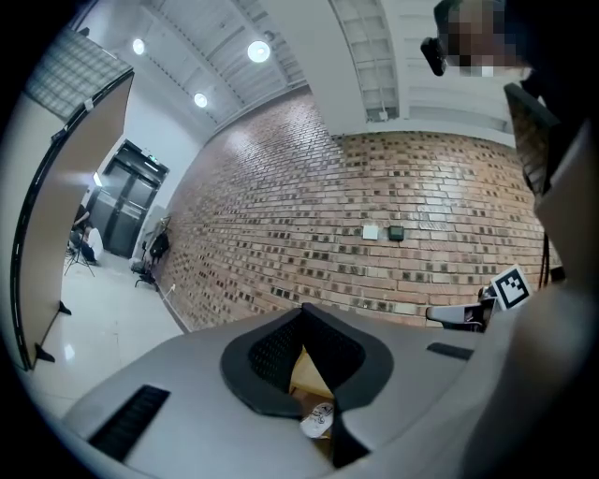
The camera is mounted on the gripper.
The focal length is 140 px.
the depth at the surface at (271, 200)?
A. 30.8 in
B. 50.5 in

B

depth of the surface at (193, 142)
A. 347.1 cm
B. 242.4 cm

A

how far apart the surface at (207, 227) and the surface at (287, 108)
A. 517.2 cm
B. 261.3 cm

B

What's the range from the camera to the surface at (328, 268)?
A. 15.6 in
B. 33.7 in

B

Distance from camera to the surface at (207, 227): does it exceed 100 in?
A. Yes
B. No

B

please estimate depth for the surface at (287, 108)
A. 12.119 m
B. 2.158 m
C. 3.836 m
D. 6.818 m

B

